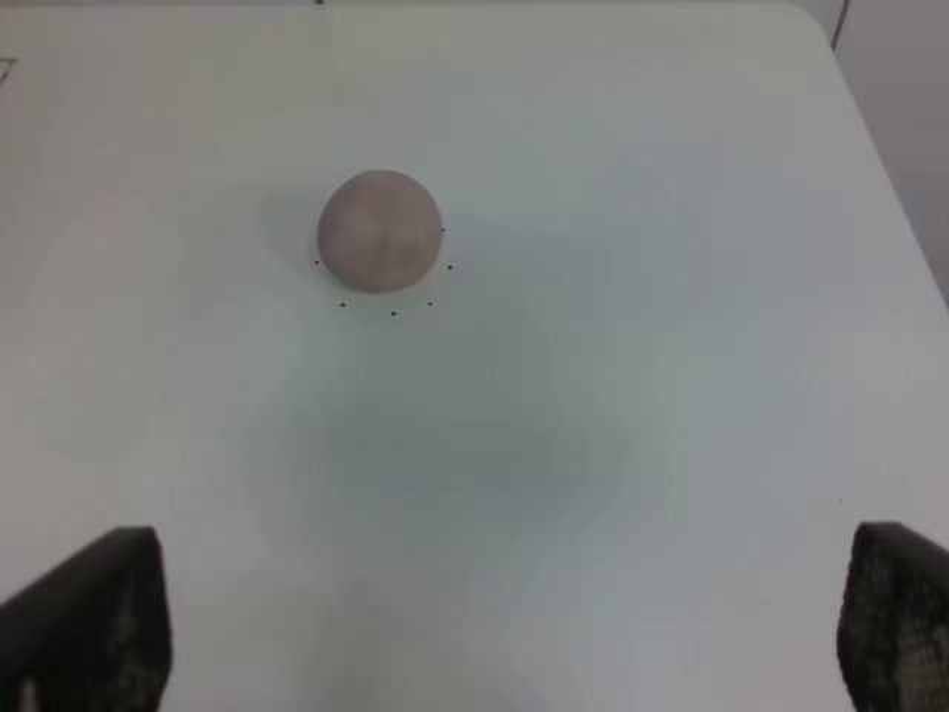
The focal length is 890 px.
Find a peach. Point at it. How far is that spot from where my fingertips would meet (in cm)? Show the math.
Where the fingertips would meet: pixel (506, 590), depth ≈ 12.0 cm
Peach: pixel (381, 226), depth ≈ 48.9 cm
Ahead = object depth - fingertip depth = 48.9 - 12.0 = 36.9 cm
Right of the fingertips ≈ -5.4 cm
Down from the fingertips ≈ -10.5 cm
Distance = sqrt(ahead^2 + right^2 + down^2) = sqrt(36.9^2 + (-5.4)^2 + (-10.5)^2) = 38.7 cm
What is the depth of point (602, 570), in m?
0.395
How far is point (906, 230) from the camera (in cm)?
53.2
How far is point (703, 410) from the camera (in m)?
0.450
